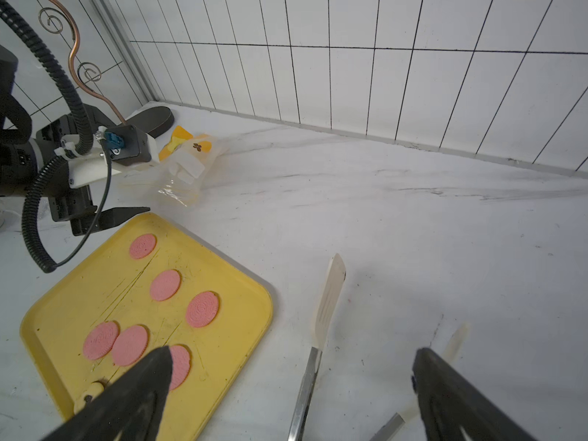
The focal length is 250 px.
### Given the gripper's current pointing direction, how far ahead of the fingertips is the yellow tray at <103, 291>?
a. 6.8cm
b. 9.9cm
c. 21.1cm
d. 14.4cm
c

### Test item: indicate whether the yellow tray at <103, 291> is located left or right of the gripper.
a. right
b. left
b

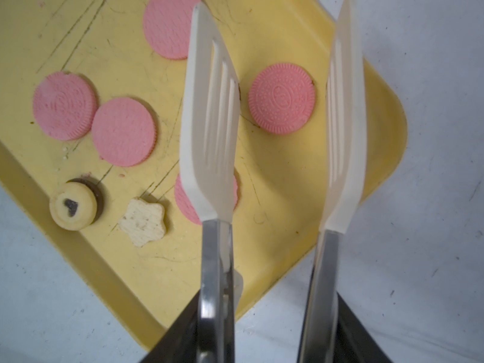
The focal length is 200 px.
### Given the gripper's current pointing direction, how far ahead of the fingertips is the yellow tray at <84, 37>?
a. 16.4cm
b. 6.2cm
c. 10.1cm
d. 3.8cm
c

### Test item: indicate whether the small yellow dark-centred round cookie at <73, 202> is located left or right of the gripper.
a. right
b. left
b

